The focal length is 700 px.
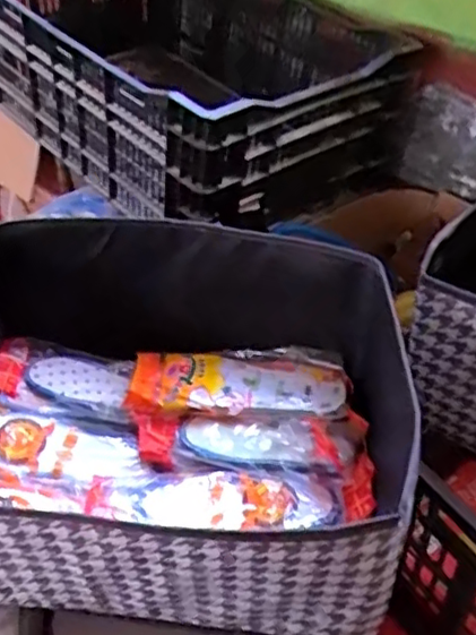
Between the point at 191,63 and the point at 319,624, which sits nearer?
the point at 319,624

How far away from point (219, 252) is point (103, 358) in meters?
0.182

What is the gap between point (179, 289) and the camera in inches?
29.17

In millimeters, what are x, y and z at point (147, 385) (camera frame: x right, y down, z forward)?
(-93, 70, 718)

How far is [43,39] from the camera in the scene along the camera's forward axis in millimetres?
1001

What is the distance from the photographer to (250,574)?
1.551 ft

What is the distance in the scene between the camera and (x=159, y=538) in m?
0.435

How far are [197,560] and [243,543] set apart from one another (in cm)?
4.2

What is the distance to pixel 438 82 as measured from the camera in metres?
1.054

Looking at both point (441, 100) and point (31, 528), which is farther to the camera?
point (441, 100)

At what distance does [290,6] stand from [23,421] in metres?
0.779

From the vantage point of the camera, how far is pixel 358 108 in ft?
3.165

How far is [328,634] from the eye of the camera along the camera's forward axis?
0.532 metres

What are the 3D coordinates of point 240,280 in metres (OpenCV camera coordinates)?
(0.002, -0.039, 0.732)

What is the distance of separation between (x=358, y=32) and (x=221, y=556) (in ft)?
2.910

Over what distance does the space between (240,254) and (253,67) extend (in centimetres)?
61.6

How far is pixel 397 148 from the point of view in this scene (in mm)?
1094

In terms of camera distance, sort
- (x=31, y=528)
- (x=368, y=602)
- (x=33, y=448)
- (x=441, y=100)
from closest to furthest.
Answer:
(x=31, y=528) → (x=368, y=602) → (x=33, y=448) → (x=441, y=100)

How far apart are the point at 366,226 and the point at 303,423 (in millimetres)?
501

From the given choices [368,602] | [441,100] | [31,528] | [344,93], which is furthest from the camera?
[441,100]

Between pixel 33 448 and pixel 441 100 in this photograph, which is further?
pixel 441 100

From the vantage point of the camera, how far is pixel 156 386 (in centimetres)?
71.5

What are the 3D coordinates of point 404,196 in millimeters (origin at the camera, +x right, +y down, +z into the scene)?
(258, -187, 1096)
